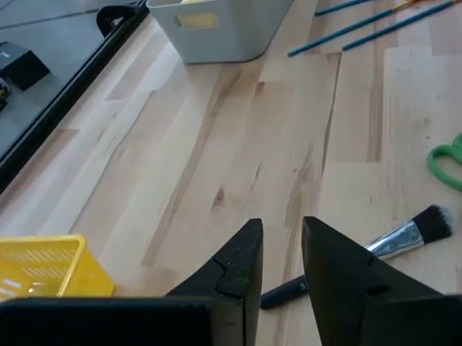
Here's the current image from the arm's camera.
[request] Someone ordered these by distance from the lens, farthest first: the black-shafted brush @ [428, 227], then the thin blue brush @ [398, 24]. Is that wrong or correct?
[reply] wrong
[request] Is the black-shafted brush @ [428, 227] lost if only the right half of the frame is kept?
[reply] no
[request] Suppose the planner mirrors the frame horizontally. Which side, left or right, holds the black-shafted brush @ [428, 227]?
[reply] left
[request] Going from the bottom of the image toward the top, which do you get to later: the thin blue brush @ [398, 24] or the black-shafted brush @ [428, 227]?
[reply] the thin blue brush
